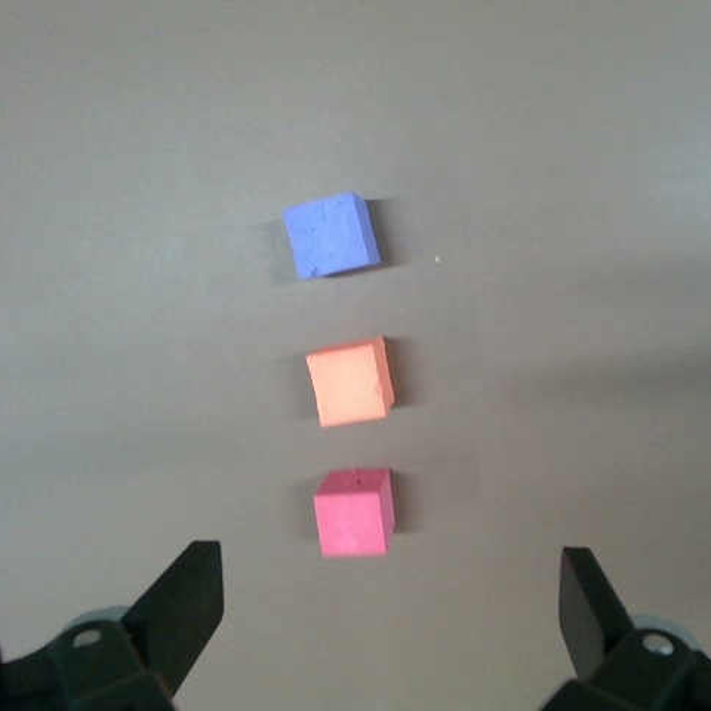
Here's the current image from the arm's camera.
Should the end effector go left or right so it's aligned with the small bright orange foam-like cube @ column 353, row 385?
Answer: Confirmed: left.
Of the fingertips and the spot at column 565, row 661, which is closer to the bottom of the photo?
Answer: The spot at column 565, row 661 is closer to the bottom edge than the fingertips.
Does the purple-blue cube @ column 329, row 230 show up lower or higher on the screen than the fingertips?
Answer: In the photo, the purple-blue cube @ column 329, row 230 appears higher than the fingertips.
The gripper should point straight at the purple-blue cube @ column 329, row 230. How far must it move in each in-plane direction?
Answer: I'd say 3 inches to the left and 6 inches up.
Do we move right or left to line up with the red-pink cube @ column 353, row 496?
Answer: Confirmed: left.
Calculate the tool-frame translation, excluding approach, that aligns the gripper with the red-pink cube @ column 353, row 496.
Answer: In the end effector's frame, pointing the fingers straight at the red-pink cube @ column 353, row 496 calls for a shift of 2 inches to the left and 3 inches down.
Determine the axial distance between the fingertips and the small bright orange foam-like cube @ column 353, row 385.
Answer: 13 inches.
